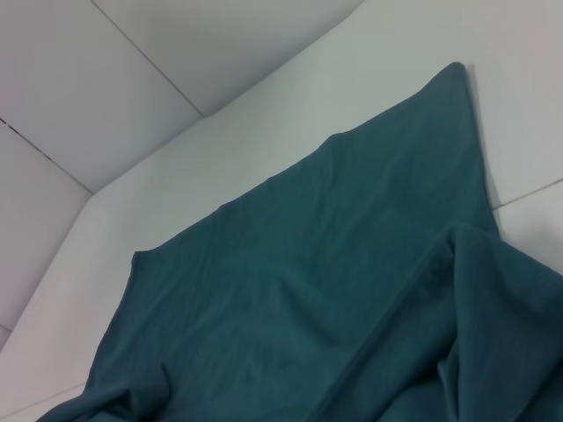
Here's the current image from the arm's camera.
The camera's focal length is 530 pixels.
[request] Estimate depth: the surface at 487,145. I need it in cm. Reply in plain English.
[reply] The surface at 487,145 is at a depth of 47.1 centimeters.
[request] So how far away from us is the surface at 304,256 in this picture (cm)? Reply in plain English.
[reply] The surface at 304,256 appears at a camera distance of 54.3 centimeters.
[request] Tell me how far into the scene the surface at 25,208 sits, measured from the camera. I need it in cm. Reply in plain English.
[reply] The estimated depth of the surface at 25,208 from the camera is 125.6 centimeters.
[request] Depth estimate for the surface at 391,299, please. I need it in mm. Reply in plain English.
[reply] In camera coordinates, the surface at 391,299 has a depth of 411 millimeters.
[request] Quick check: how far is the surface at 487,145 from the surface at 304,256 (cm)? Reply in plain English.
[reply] Between the surface at 487,145 and the surface at 304,256, the distance is 20.2 centimeters.
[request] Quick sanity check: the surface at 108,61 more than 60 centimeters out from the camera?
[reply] Yes
